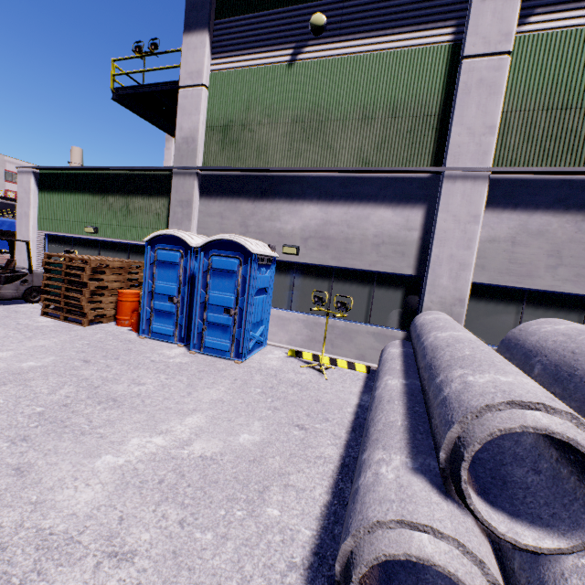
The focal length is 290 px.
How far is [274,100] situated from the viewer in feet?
27.8

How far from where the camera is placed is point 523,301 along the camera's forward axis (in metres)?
6.82

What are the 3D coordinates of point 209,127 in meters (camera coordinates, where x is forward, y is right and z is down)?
(9.22, -2.61, -5.20)

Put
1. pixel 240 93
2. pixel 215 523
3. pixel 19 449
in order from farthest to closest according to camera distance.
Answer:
pixel 240 93
pixel 19 449
pixel 215 523

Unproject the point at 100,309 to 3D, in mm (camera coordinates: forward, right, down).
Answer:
(8859, -5828, 512)

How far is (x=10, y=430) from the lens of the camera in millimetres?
3668

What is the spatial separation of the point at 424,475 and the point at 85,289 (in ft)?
30.6

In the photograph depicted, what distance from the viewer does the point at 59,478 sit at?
9.96 feet

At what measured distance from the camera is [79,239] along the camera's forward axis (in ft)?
38.2

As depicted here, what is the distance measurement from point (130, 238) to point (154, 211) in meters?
1.42

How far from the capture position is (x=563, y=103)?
6.29m

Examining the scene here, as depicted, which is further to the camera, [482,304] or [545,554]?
[482,304]

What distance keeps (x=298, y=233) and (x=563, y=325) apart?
6188mm

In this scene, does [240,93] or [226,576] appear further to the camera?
[240,93]

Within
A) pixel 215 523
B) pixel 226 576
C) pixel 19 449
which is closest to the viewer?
pixel 226 576

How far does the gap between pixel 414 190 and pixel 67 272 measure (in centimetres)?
1001

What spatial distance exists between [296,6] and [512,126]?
21.5ft

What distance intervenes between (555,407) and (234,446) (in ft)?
11.2

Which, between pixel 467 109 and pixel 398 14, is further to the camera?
pixel 398 14

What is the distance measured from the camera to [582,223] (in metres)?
6.29

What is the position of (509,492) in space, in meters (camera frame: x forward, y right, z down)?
(2.36, 1.75, 1.61)

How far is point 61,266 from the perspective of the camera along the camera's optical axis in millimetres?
9883

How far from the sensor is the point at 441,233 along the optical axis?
7020 mm
